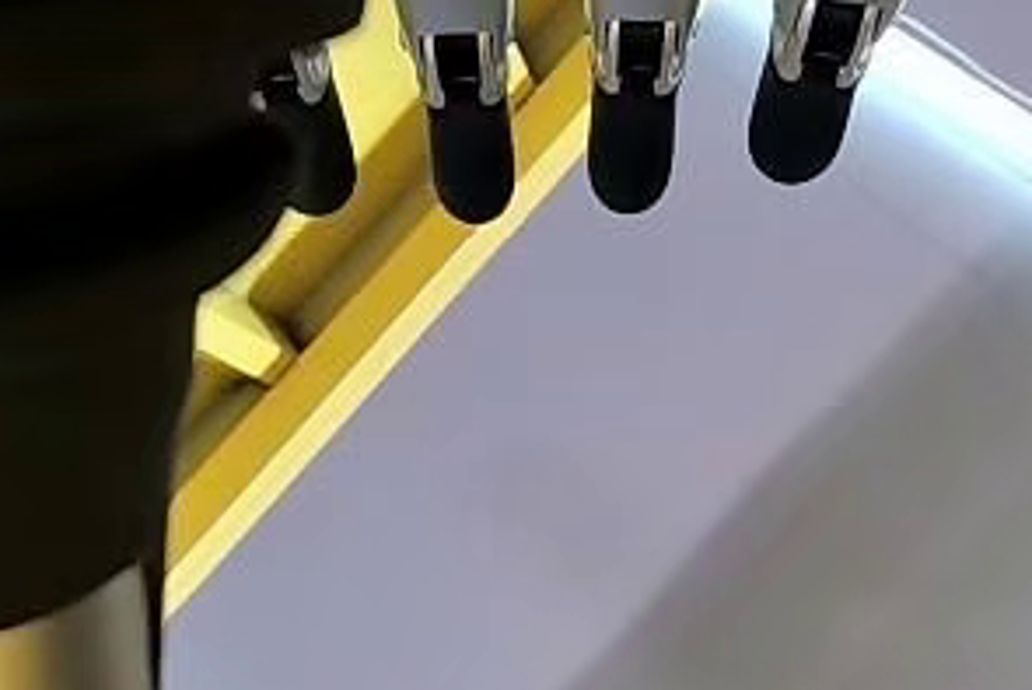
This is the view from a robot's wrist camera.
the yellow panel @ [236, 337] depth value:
38 centimetres
